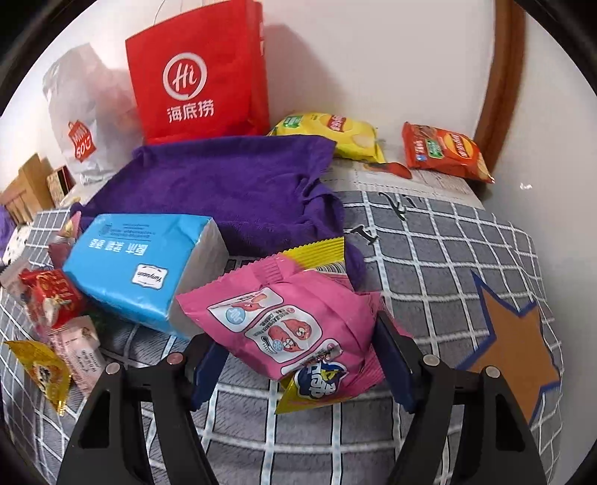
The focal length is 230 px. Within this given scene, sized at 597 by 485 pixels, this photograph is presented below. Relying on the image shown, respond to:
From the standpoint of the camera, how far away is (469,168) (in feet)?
1.077

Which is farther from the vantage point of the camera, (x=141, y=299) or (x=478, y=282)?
(x=478, y=282)

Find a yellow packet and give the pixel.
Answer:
(317, 254)

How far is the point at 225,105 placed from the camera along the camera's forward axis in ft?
0.940

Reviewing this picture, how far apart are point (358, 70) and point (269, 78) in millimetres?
170

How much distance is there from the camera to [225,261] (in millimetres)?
199

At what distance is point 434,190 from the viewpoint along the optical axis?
0.306 meters

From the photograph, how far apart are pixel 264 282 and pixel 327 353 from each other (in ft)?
0.139

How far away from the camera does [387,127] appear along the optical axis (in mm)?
397

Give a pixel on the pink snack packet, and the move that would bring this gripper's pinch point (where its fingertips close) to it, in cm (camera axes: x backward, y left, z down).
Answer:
[295,325], offset (4.1, 0.4, -0.8)

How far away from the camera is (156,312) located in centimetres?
11.3

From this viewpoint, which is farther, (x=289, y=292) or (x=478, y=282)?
(x=478, y=282)

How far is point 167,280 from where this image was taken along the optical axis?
4.90 inches

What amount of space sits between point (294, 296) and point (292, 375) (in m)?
0.035

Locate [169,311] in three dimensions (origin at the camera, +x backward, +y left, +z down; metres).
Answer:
(-0.115, 0.078, 0.034)

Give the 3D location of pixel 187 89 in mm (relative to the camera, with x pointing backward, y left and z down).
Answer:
(-261, 185, -262)

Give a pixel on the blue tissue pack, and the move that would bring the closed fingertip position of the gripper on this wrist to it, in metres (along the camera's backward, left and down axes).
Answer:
[142,265], offset (0.001, 0.111, -0.029)

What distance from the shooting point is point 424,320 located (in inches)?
6.56

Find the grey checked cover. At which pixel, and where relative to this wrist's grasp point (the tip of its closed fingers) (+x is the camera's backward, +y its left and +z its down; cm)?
[440,261], offset (-7.8, -14.1, -2.9)

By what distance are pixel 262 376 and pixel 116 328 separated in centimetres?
14.5

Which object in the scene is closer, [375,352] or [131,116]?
[375,352]
